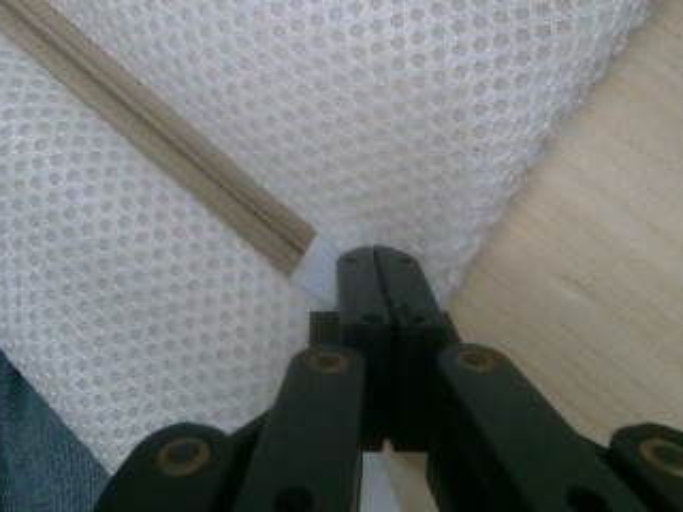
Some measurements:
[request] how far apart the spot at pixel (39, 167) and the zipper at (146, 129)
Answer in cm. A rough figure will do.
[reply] around 2 cm
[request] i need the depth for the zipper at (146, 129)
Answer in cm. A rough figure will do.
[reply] around 10 cm
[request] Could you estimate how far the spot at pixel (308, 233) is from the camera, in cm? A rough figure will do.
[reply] around 9 cm
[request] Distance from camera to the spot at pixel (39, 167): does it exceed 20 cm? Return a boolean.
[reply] false
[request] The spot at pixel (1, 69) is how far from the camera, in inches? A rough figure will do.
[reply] around 4 in
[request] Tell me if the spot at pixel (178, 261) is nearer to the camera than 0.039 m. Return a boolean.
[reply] false
